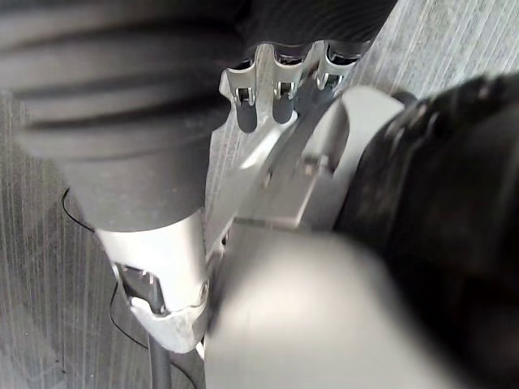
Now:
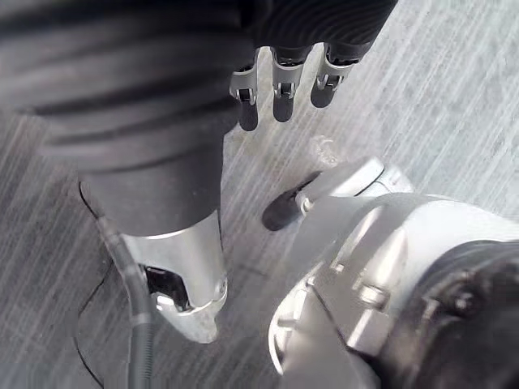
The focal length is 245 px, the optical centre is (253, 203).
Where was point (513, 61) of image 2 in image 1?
out of view
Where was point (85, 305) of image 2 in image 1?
[115, 297]
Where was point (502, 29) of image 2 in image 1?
out of view
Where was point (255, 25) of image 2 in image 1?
on the gripper
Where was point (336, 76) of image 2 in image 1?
on the gripper
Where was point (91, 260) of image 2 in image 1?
[104, 264]
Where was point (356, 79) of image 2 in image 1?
hidden
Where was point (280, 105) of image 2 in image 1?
on the gripper
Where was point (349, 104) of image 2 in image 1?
hidden
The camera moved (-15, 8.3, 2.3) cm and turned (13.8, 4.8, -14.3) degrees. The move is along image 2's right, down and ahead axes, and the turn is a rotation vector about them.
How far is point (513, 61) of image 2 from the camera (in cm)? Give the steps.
Match in image 1: out of view, so can't triangulate
Depth ≈ 54.8 cm
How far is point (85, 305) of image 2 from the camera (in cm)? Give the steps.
Match in image 1: (115, 297)
Lens distortion: small
Without the rotation = (115, 297) rotated by (-13.8, -4.8, 14.3) degrees = (37, 332)
Disparity in x = 37 − 85 = -48 px
Pixels from centre = 37 − 253 = -216 px
Depth = (focal length × move right − pixels from centre × move ahead) / disparity = (245 × (-15) − (-216) × 2.3) / (-48) = (-3675 − (-496.8)) / (-48) = -3178.2 / (-48) = 66.2 cm
